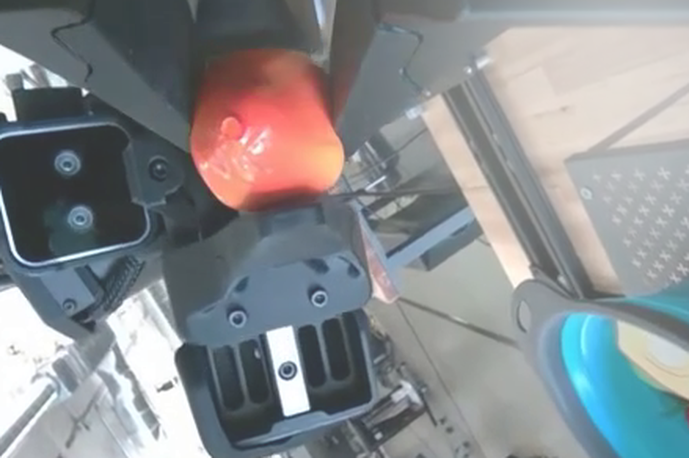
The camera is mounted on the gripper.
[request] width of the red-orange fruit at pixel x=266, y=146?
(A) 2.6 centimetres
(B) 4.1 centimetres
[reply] (A)
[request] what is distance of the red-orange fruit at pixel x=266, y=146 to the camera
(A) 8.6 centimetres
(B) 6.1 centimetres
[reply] (A)
